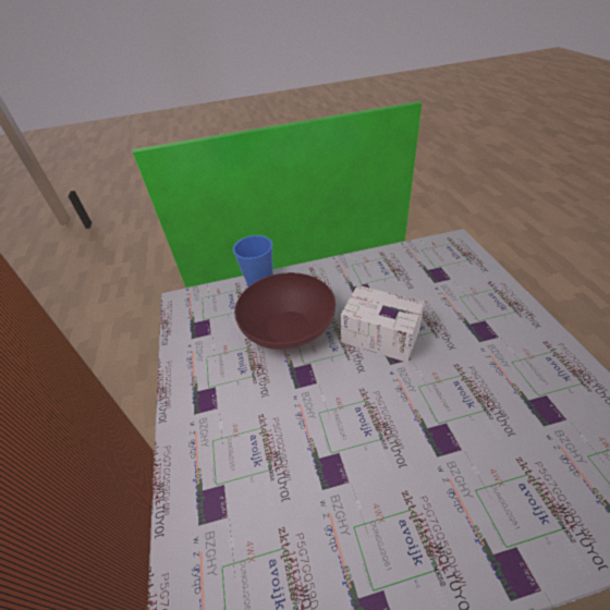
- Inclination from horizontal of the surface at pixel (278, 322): 0°
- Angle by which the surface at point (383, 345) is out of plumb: 0°
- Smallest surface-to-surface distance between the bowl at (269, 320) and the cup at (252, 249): 19 millimetres
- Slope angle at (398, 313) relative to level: 0°
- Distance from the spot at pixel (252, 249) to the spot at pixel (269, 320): 171 millimetres
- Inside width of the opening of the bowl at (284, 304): 187 millimetres
